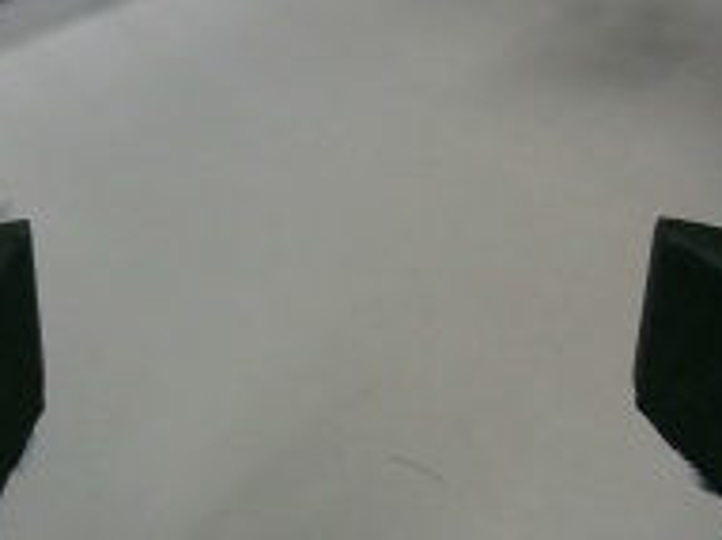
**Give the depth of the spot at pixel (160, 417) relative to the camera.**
approximately 18.5 centimetres

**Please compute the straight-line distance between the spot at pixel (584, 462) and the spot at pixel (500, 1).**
approximately 21.7 centimetres

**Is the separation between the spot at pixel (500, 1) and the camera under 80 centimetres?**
yes

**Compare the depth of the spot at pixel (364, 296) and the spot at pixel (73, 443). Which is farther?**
the spot at pixel (364, 296)

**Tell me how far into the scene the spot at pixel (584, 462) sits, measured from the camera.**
approximately 20.4 centimetres

